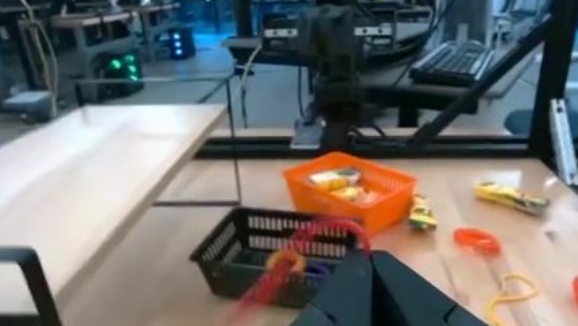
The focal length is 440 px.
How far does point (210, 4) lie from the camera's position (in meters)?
4.401

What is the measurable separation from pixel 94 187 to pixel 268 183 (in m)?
0.369

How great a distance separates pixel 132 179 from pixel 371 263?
319 mm

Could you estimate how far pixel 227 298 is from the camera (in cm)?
45.3

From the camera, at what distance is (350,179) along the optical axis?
1.998 feet

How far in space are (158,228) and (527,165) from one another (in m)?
0.609

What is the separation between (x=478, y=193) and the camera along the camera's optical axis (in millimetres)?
615

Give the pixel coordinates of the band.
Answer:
[294,259]

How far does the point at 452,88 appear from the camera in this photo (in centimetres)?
96.6

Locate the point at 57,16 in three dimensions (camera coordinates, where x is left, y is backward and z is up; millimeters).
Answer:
(1780, -3578, 1123)

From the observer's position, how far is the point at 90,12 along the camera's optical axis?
3.873 meters

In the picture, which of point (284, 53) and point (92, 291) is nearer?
point (92, 291)

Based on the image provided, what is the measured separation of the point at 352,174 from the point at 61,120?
14.87 inches

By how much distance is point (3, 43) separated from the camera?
3.536 meters

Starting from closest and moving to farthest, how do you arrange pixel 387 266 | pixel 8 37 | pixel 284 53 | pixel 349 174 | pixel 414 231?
1. pixel 387 266
2. pixel 414 231
3. pixel 349 174
4. pixel 284 53
5. pixel 8 37

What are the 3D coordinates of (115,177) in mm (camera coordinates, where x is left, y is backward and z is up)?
(147, -385, -13)

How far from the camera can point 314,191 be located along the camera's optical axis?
55.7 cm

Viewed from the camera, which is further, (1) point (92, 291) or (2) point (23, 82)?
(2) point (23, 82)
